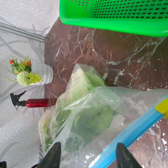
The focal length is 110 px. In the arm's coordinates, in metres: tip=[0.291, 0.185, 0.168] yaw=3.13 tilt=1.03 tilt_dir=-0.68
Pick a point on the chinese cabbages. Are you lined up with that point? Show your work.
Chinese cabbages: at (83, 83)
Where the gripper would land, going straight down: (157, 123)
Gap right in the picture ≈ -0.130 m
Gap up in the picture ≈ 0.073 m
Picture right, in the arm's axes = (cos(yaw), sin(yaw)) = (cos(3.13), sin(3.13)) = (-1.000, 0.012)
Picture up, in the arm's axes = (-sin(yaw), cos(yaw)) = (-0.012, -1.000)
Move = gap right * picture right + gap up * picture up = -0.130 * (-1.000, 0.012) + 0.073 * (-0.012, -1.000) = (0.129, -0.075) m
New position = tip + move = (0.291, 0.185) + (0.129, -0.075) = (0.420, 0.110) m
Distance to move = sqrt(0.129^2 + (-0.075)^2) = 0.149 m
Lined up (within 0.02 m)? 0.149 >= 0.02, so no
